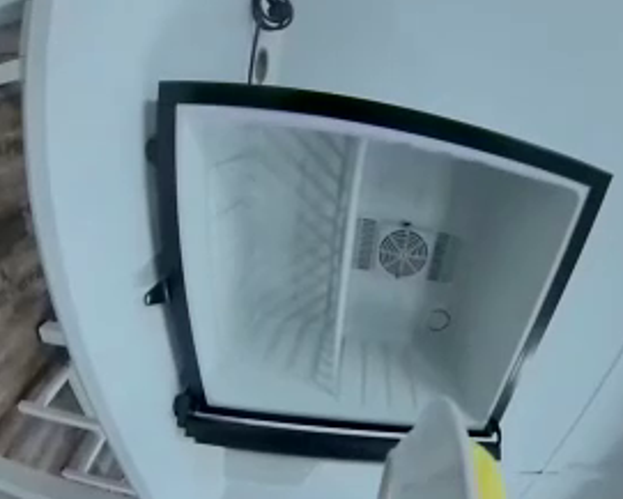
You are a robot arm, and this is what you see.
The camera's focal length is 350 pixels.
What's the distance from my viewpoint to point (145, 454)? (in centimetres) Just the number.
39.2
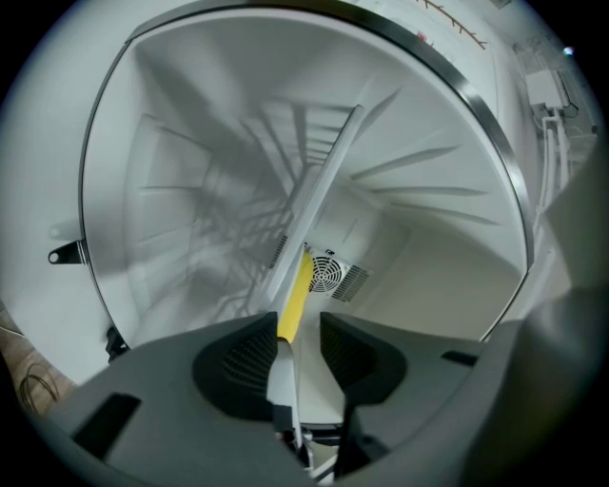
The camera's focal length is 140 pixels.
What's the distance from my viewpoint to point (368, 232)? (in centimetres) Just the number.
25.6
